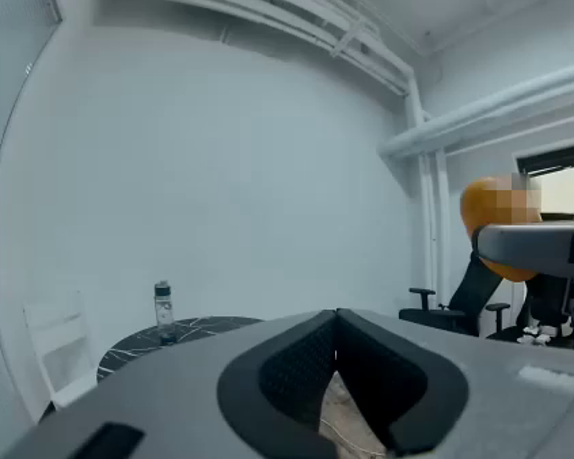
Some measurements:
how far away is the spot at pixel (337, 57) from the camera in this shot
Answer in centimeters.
167.5
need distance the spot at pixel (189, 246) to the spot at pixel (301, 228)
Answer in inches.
29.5
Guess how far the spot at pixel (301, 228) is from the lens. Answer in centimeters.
149.7
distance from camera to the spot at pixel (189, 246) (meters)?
1.224
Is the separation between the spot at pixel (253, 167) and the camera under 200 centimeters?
yep
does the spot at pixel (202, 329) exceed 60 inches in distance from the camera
nope
